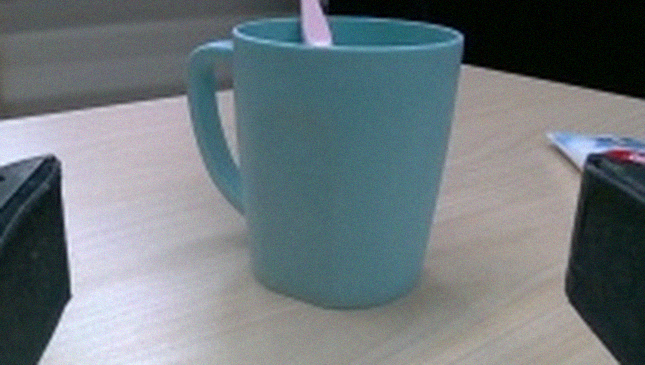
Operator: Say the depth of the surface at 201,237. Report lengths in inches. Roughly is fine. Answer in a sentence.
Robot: The depth is 12 inches.
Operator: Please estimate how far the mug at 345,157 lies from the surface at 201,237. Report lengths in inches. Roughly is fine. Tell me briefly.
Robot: About 4 inches, straight-line.
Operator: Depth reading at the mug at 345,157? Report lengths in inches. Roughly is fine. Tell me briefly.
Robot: Roughly 9 inches from the viewpoint.
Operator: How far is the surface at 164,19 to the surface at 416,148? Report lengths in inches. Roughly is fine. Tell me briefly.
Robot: Roughly 58 inches in a straight line.
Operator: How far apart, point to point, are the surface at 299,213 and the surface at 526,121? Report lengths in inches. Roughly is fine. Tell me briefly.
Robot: Close to 13 inches.
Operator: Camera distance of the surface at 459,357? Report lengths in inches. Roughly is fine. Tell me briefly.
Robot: Approximately 9 inches.
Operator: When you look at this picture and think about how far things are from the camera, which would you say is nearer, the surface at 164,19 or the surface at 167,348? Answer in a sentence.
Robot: The surface at 167,348 is nearer.
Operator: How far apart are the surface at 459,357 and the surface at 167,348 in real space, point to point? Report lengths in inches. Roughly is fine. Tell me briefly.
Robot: Estimated: 4 inches.
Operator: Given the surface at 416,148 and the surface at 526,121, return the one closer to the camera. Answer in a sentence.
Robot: The surface at 416,148 is closer to the camera.
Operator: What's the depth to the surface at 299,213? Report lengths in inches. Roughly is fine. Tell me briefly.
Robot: About 10 inches from the camera.
